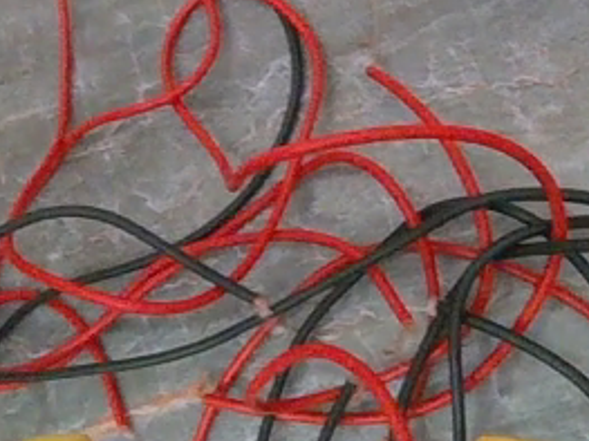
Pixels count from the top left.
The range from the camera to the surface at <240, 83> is 27 cm.
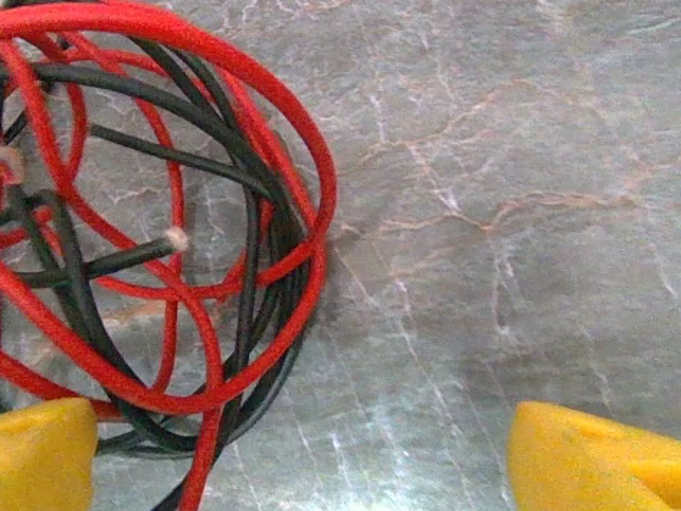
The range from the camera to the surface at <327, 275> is 14 cm.
